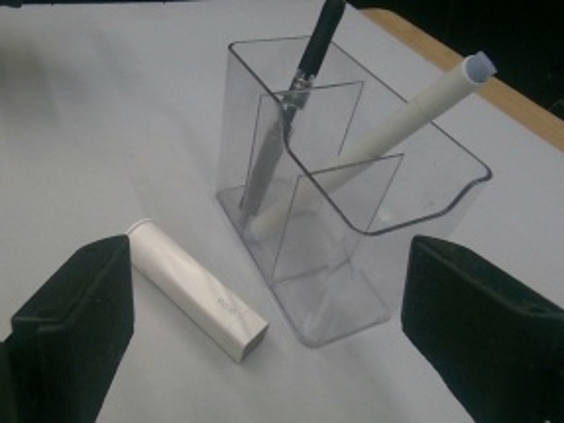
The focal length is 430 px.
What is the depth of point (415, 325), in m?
0.092
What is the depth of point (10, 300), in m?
0.221
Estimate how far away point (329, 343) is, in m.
0.221
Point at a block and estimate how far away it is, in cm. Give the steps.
Location: (199, 288)
Endpoints: (130, 230), (254, 344)
Size in pixels = √((254 − 130)² + (344 − 230)²) = 168 px
Actual size ≈ 8.8 cm
Distance from the camera = focal length × actual size ÷ size in pixels = 430 × 8.8 ÷ 168 = 22.5 cm
